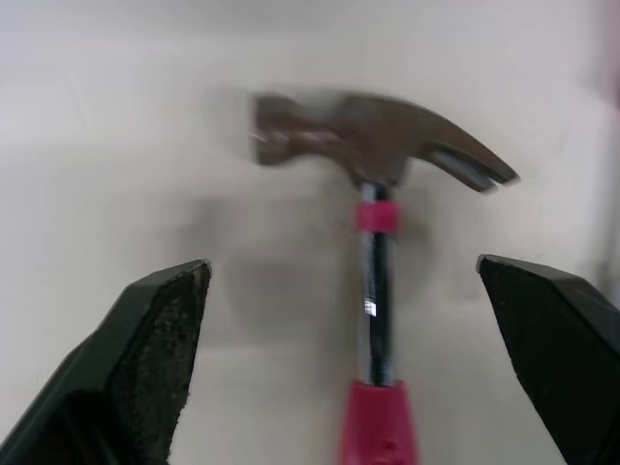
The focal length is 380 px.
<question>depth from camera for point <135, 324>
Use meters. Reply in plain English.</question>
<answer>Along the camera's viewing axis, point <135, 324> is 0.06 m out.</answer>
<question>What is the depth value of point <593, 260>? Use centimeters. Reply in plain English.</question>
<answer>The camera is separated from point <593, 260> by 13 cm.</answer>
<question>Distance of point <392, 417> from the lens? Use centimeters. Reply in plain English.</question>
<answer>From the viewpoint of this photo, point <392, 417> is 10 cm away.</answer>
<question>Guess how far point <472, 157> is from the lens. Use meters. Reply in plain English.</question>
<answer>From where the picture was taken, point <472, 157> is about 0.10 m away.</answer>
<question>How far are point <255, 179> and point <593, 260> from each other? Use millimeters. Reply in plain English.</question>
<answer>The actual distance between point <255, 179> and point <593, 260> is close to 115 mm.</answer>
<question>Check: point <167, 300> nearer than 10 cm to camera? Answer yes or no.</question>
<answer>Yes.</answer>
